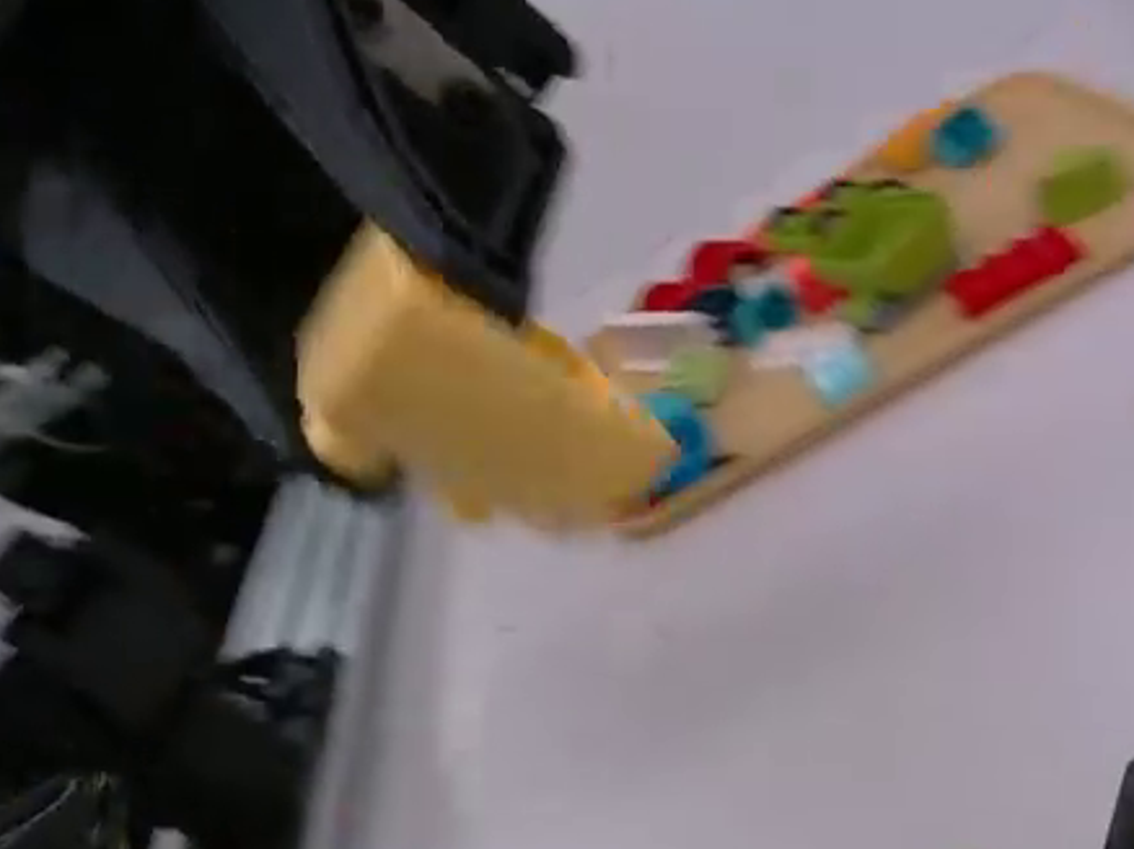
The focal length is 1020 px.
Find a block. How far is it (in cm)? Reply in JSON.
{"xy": [1083, 182], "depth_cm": 53.4}
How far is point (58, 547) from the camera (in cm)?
42.7
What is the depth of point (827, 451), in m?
0.53
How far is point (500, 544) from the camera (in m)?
0.65
